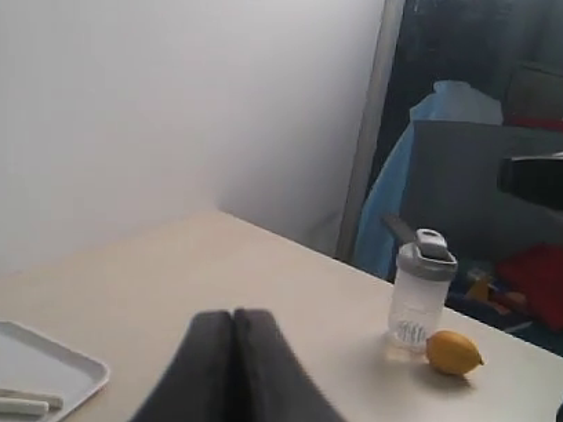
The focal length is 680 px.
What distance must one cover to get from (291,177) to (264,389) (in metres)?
1.407

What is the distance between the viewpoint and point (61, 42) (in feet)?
2.897

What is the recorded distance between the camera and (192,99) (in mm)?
1138

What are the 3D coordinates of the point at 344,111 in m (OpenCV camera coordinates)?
(0.145, -0.232, 1.579)

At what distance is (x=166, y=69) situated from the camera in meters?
1.061

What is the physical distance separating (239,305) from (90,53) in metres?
0.417

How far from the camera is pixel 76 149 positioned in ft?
3.183

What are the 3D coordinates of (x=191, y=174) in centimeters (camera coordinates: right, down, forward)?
(-16.2, -6.6, 120.6)

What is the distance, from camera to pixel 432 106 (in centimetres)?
198.9

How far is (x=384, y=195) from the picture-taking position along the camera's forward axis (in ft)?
5.973

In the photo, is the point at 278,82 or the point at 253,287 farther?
the point at 278,82

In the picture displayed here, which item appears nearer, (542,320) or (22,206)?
(22,206)

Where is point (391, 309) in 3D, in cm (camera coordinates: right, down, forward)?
(14.9, 13.5, 95.9)

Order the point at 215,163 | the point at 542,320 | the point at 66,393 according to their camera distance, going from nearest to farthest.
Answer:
the point at 66,393, the point at 215,163, the point at 542,320

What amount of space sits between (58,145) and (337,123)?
783 mm

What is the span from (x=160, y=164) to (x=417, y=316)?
484mm

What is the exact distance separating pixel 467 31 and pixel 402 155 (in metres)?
0.963

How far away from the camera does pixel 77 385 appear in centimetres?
75.1

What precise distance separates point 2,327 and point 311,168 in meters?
0.867

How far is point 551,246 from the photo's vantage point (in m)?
1.875

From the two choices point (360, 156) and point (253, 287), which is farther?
point (360, 156)

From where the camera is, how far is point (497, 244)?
185.2cm

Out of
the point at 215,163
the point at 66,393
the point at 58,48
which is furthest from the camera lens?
the point at 215,163
